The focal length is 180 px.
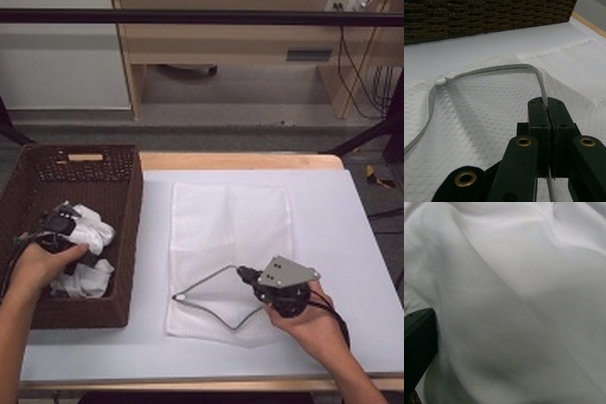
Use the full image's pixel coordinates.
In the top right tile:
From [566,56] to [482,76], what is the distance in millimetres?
148

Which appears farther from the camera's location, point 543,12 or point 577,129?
point 543,12

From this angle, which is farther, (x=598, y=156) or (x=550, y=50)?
(x=550, y=50)

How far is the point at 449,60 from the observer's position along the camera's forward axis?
0.245 metres

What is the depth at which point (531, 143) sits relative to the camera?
7.0 cm

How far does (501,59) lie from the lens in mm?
261

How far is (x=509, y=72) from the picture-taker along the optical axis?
0.236 metres

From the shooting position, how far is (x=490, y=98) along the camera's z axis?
207 mm

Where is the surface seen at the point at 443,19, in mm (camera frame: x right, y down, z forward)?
(-81, -108, 253)

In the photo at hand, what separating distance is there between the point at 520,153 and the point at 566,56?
0.869 feet

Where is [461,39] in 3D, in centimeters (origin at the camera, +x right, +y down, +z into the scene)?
(-6.3, -9.2, 28.2)

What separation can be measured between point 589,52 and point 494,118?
23.0 centimetres

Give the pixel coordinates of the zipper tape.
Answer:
[541,86]

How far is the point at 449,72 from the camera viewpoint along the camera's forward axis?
0.229 metres

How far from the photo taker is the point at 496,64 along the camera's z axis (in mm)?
250

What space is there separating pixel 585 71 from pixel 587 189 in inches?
9.74

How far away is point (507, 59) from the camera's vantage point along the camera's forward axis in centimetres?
26.3

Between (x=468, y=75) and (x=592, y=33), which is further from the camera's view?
(x=592, y=33)
